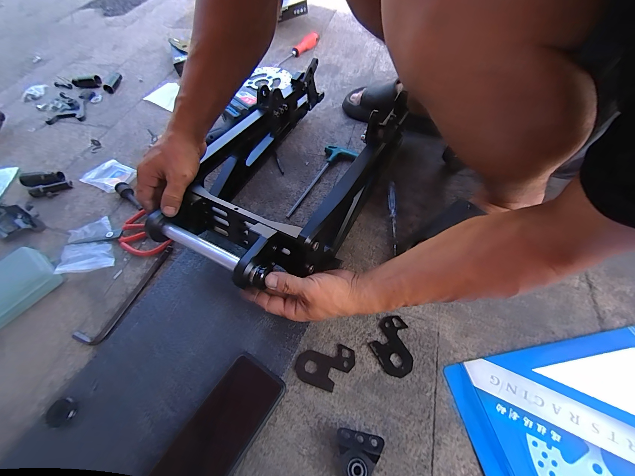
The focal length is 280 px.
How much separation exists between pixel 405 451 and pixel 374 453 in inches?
1.70

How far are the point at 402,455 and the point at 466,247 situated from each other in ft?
0.783

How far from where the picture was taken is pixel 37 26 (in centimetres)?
106.4

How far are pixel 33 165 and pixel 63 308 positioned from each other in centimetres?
40.6

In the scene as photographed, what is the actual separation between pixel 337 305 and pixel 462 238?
0.152 m

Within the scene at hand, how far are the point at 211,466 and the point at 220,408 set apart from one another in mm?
53

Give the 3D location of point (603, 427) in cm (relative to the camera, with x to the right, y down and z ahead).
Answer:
(31.2, 20.7, 30.3)

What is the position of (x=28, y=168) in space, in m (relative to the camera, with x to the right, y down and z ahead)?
(-0.634, -0.152, 0.610)

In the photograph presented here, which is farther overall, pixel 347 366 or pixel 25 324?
pixel 25 324

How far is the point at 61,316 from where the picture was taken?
42.1 centimetres

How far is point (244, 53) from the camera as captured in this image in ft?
1.123

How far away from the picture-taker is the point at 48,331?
411 millimetres

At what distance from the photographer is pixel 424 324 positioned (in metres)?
0.382

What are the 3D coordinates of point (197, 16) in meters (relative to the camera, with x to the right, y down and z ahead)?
(-0.137, -0.253, 0.317)

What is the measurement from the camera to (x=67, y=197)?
554 millimetres

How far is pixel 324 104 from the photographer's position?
2.235ft

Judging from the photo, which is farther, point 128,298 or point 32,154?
point 32,154

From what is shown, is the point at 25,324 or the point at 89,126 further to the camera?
the point at 89,126

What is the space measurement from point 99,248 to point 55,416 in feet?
0.818

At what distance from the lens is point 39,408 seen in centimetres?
35.5

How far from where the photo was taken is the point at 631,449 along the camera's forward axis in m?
0.291

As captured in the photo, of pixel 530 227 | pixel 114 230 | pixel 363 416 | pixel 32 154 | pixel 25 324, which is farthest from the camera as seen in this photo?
pixel 32 154

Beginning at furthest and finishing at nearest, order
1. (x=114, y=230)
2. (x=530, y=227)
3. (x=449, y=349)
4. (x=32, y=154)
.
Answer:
(x=32, y=154) > (x=114, y=230) > (x=449, y=349) > (x=530, y=227)
